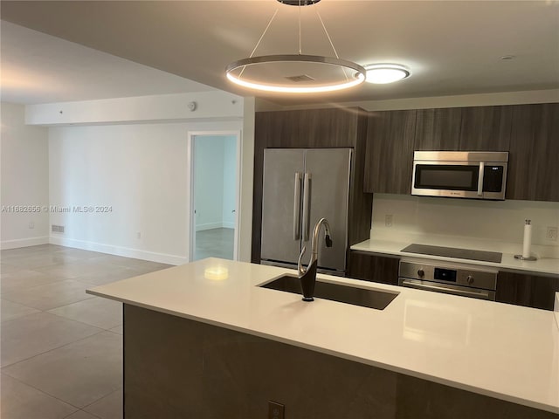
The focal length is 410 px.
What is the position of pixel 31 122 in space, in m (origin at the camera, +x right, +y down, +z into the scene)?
(-4.74, -1.66, 7.77)

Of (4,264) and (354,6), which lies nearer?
(354,6)

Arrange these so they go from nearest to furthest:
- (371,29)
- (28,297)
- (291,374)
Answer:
(291,374) → (371,29) → (28,297)

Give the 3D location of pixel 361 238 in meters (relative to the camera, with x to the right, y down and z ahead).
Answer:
(0.84, 0.30, 4.16)

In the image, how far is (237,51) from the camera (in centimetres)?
283

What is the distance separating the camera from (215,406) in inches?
81.2

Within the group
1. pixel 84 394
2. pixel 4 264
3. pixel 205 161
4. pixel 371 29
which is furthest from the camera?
pixel 205 161

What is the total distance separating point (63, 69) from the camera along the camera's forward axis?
14.9 feet

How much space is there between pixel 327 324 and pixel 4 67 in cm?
477

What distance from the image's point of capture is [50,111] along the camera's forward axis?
746cm

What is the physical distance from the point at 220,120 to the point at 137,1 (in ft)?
13.0

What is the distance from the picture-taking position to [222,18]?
7.39ft

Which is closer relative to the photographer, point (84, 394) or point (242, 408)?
point (242, 408)

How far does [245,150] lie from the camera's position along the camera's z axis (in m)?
4.44

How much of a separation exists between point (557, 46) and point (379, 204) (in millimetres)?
2258

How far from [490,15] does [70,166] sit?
7835 millimetres

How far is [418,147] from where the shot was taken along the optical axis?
3805mm

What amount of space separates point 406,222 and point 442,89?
1.37 metres

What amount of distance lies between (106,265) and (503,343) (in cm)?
628

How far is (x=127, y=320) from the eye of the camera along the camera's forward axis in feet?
7.74

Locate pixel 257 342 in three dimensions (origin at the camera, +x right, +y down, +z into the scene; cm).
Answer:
(-11, 63, 193)

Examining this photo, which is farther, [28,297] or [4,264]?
[4,264]

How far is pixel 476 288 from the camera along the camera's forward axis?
3352 mm
